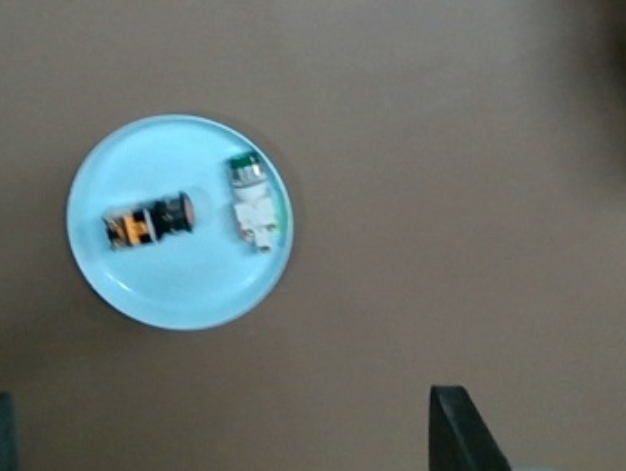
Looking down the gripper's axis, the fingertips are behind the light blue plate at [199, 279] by 43.1 cm.
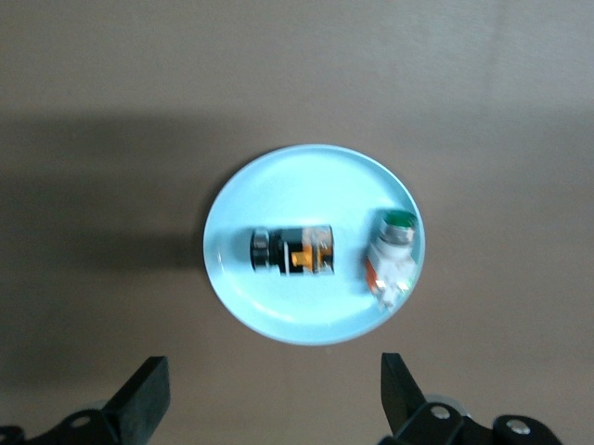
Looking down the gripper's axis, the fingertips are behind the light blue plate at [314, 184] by 14.0 cm.
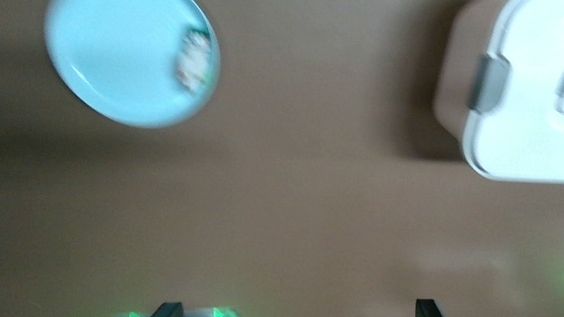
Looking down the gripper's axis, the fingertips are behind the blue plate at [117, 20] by 32.0 cm.
